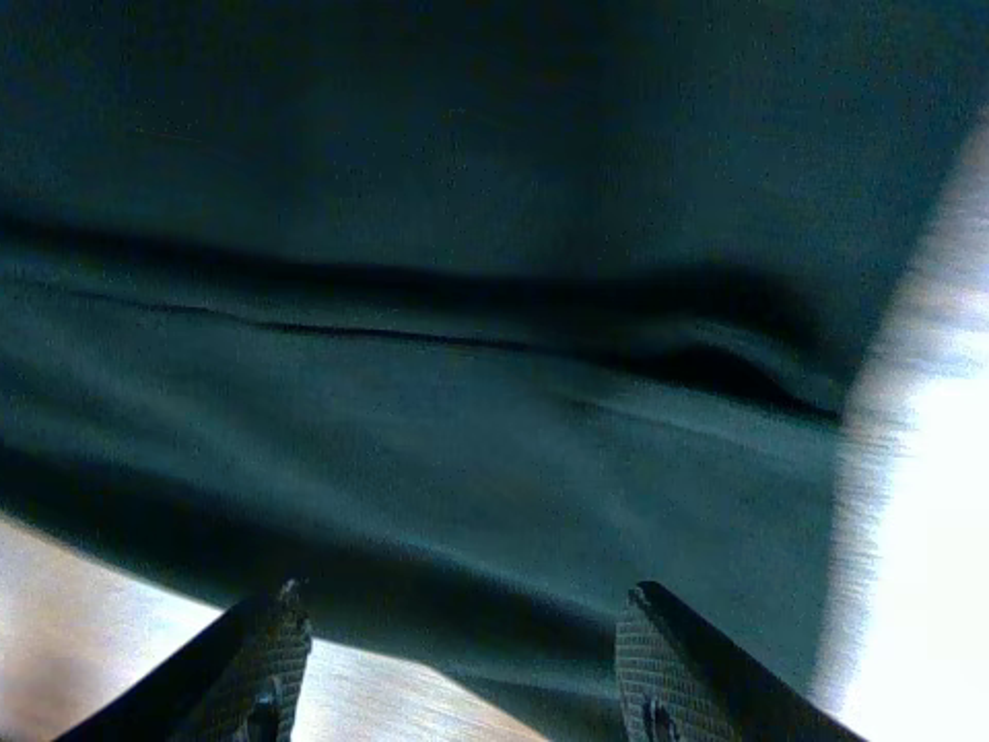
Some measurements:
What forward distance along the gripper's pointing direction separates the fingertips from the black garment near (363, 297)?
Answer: Still 66 mm.
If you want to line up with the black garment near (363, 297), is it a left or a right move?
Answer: The black garment near (363, 297)? left.
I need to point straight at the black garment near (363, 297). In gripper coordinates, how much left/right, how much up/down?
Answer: It's 21 mm left and 25 mm up.
